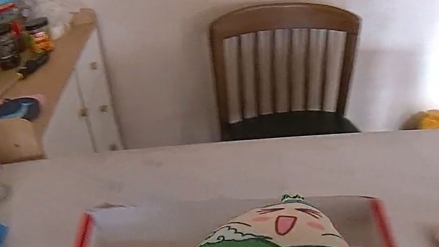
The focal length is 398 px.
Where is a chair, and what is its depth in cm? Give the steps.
Pixel: (284, 64)
Edge pixels: (213, 74), (354, 64)
Span in the image = √((354 - 213)² + (74 - 64)²) = 141 px
True span ≈ 43.1 cm
Distance = focal length · true span / span in the image = 398 · 43.1 / 141 = 121.7 cm
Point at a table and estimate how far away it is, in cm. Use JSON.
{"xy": [216, 169], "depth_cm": 57.3}
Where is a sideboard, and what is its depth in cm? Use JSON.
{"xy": [80, 74], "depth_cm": 86.4}
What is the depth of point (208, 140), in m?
1.395
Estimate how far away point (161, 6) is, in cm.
107.2
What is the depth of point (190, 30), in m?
1.135
